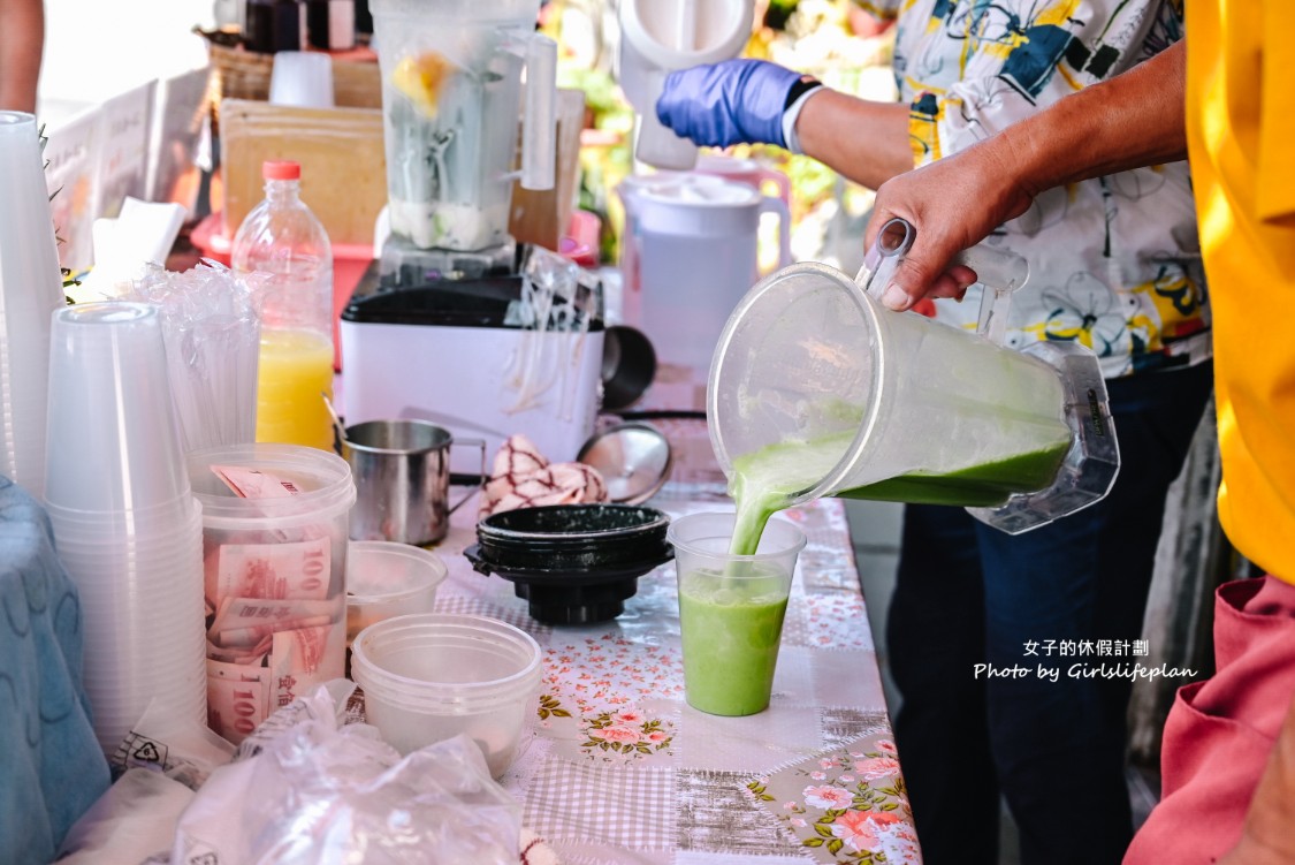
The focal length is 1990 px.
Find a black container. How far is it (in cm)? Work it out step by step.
Position in the image: (572, 556)
Edge pixels: (469, 560), (671, 554)
Size in pixels = √((671 - 469)² + (560 - 554)²) = 202 px
Actual size ≈ 13.5 cm
Depth = focal length × actual size / size in pixels = 1990 × 13.5 / 202 = 133.0 cm
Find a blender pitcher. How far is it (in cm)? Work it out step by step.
Position in the image: (905, 397)
Edge pixels: (715, 363), (1116, 440)
Size in pixels = √((1116 - 715)² + (440 - 363)²) = 408 px
Actual size ≈ 25.1 cm
Depth = focal length × actual size / size in pixels = 1990 × 25.1 / 408 = 122.4 cm
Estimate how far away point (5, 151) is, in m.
1.057
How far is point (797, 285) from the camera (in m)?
1.213
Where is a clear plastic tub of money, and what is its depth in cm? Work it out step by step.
Position in the image: (269, 576)
Edge pixels: (241, 740), (277, 445)
Size in pixels = √((277 - 241)² + (740 - 445)²) = 297 px
Actual size ≈ 16.8 cm
Depth = focal length × actual size / size in pixels = 1990 × 16.8 / 297 = 112.6 cm
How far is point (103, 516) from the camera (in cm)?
102.9
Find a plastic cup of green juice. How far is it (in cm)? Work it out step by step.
Position in the image: (731, 611)
Edge pixels: (728, 714), (733, 514)
Size in pixels = √((733 - 728)² + (714 - 514)²) = 200 px
Actual size ≈ 12.3 cm
Depth = focal length × actual size / size in pixels = 1990 × 12.3 / 200 = 122.4 cm
